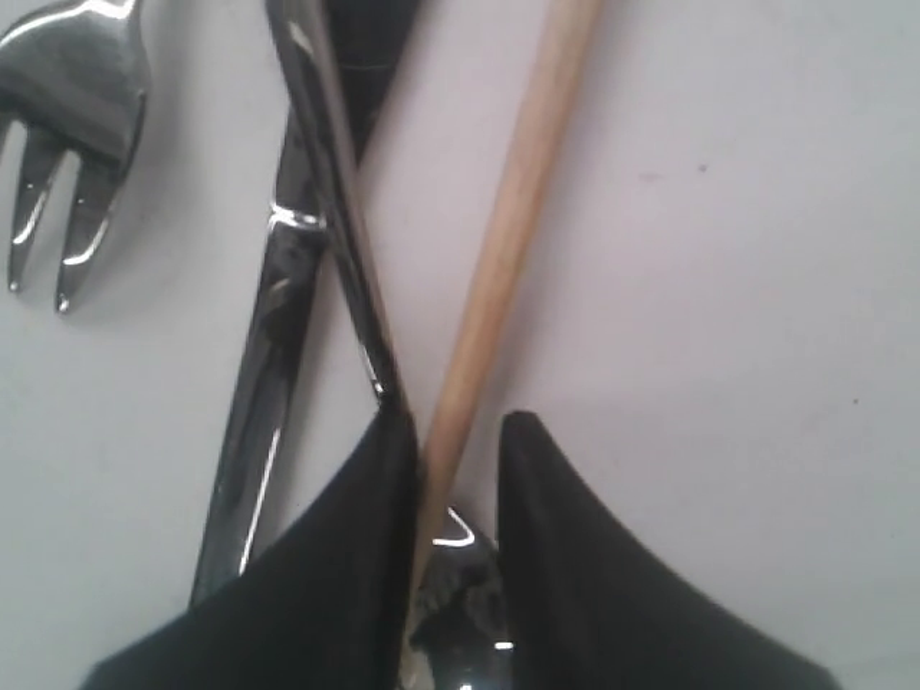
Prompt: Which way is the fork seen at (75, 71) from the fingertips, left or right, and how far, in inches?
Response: About 2.3in to the left.

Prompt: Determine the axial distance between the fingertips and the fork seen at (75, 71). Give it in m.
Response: Around 0.014m to go.

